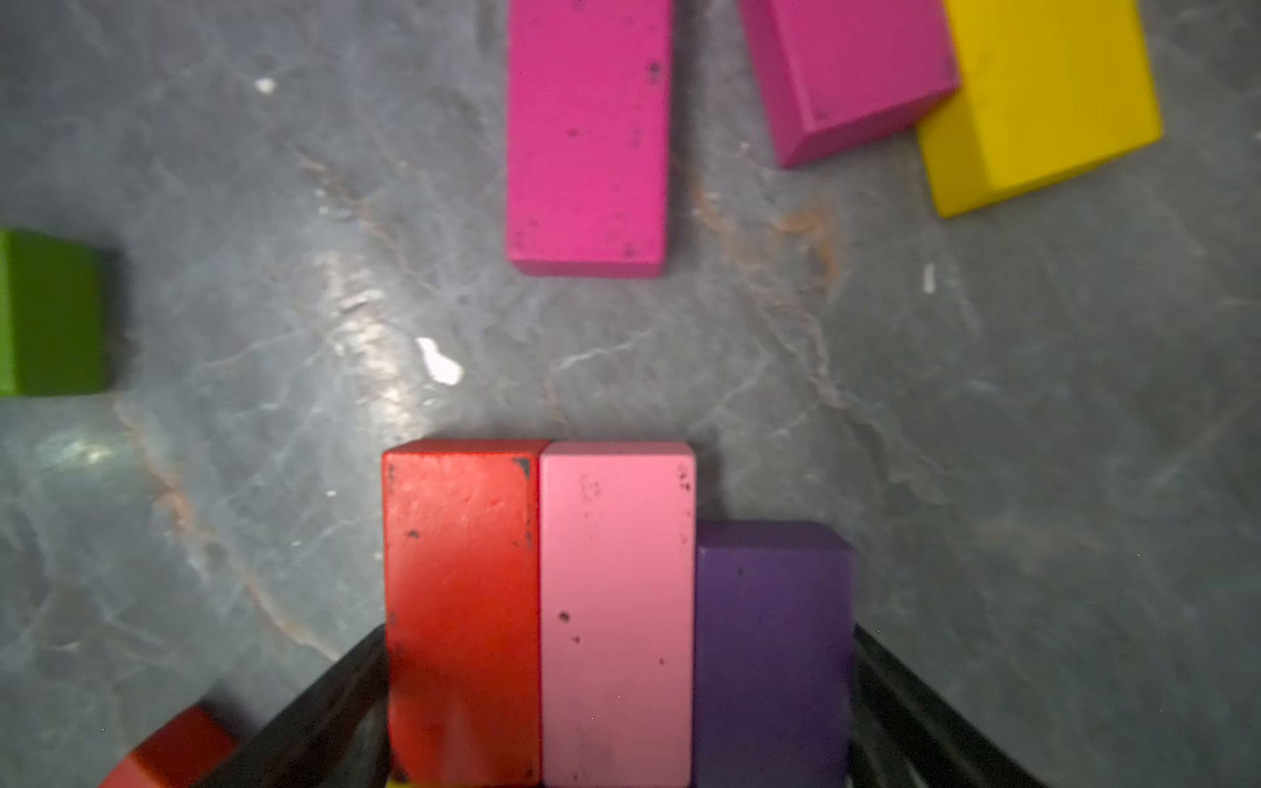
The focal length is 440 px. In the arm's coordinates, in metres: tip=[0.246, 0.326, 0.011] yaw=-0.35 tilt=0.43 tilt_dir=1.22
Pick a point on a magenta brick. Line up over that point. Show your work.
Magenta brick: at (856, 67)
Spot straight below the gripper: (620, 644)
Gap right in the image ≈ 0.040 m
Gap up in the image ≈ 0.104 m
Image right, in the arm's axes = (cos(yaw), sin(yaw)) = (cos(-0.35), sin(-0.35)) = (0.939, -0.343)
Image up, in the arm's axes = (-sin(yaw), cos(yaw)) = (0.343, 0.939)
Move = gap right · image right + gap up · image up = 0.040 · (0.939, -0.343) + 0.104 · (0.343, 0.939) = (0.073, 0.084) m
Goal = tip + move = (0.246, 0.326) + (0.073, 0.084) = (0.319, 0.410) m
Distance to move = √(0.073² + 0.084²) = 0.111 m
Lined up already (within 0.02 m)? 0.111 ≥ 0.02, so no
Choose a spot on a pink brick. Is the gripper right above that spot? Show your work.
Pink brick: at (619, 490)
Spot straight below the gripper: (620, 644)
Gap right in the image ≈ 0.000 m
Gap up in the image ≈ 0.035 m
Image right, in the arm's axes = (cos(yaw), sin(yaw)) = (cos(-0.35), sin(-0.35)) = (0.939, -0.343)
Image up, in the arm's axes = (-sin(yaw), cos(yaw)) = (0.343, 0.939)
Move = gap right · image right + gap up · image up = 0.000 · (0.939, -0.343) + 0.035 · (0.343, 0.939) = (0.012, 0.033) m
Goal = tip + move = (0.246, 0.326) + (0.012, 0.033) = (0.258, 0.359) m
Distance to move = √(0.012² + 0.033²) = 0.035 m
Lined up (within 0.02 m)? 0.035 ≥ 0.02, so no
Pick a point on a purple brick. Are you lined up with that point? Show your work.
Purple brick: at (772, 570)
Spot straight below the gripper: (620, 644)
Gap right in the image ≈ 0.027 m
Gap up in the image ≈ 0.022 m
Image right, in the arm's axes = (cos(yaw), sin(yaw)) = (cos(-0.35), sin(-0.35)) = (0.939, -0.343)
Image up, in the arm's axes = (-sin(yaw), cos(yaw)) = (0.343, 0.939)
Move = gap right · image right + gap up · image up = 0.027 · (0.939, -0.343) + 0.022 · (0.343, 0.939) = (0.033, 0.011) m
Goal = tip + move = (0.246, 0.326) + (0.033, 0.011) = (0.279, 0.337) m
Distance to move = √(0.033² + 0.011²) = 0.035 m
Lined up (within 0.02 m)? 0.035 ≥ 0.02, so no
